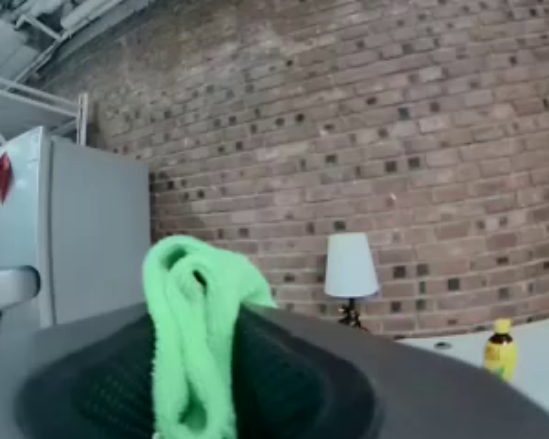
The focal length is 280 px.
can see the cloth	Yep
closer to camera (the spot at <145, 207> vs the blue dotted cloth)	Not in frame
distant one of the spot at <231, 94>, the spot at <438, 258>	The spot at <231, 94>
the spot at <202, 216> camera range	45.8 inches
